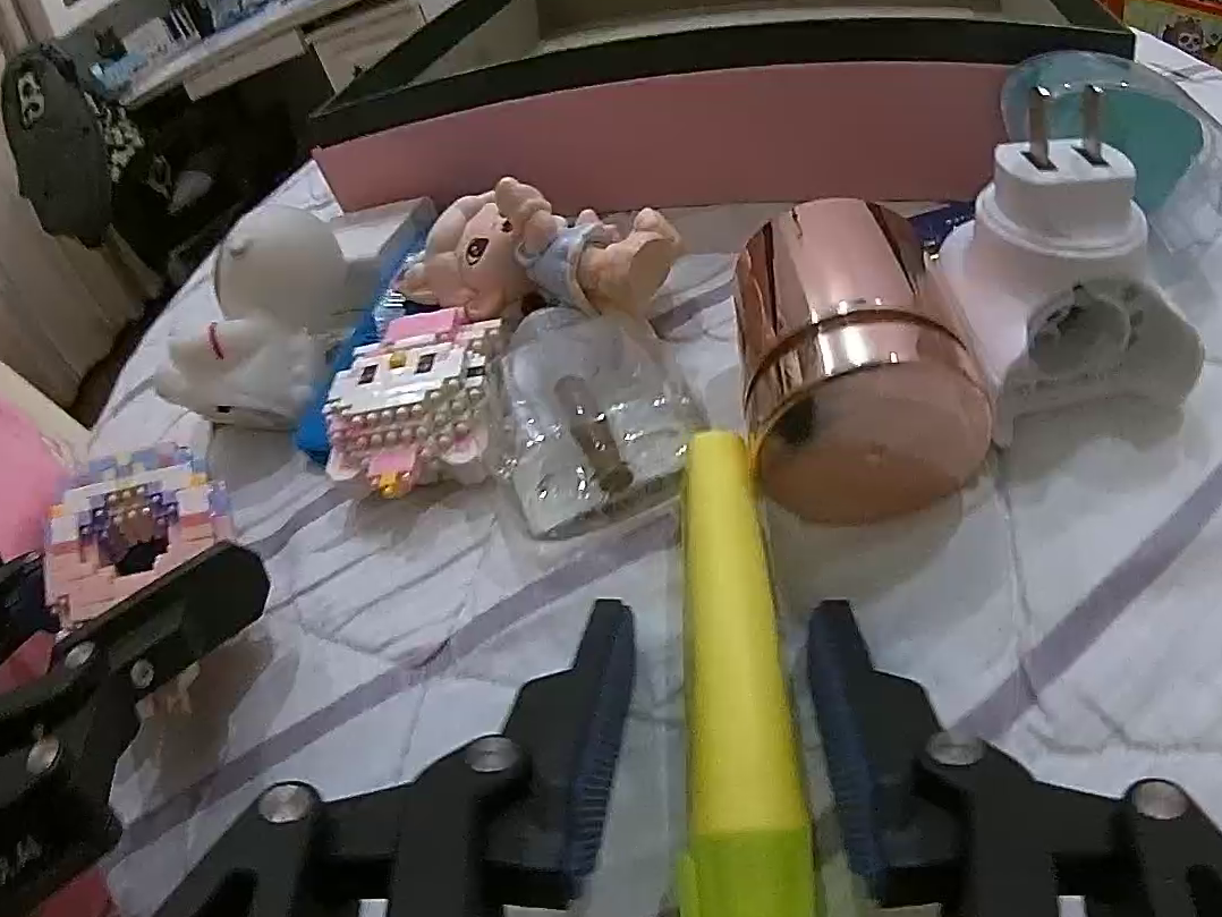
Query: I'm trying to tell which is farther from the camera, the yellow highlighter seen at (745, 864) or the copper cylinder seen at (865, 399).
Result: The copper cylinder
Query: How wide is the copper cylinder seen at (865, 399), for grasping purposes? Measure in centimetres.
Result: 4.0 centimetres
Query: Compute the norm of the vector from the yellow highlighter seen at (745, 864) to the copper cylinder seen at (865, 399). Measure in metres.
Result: 0.074 metres
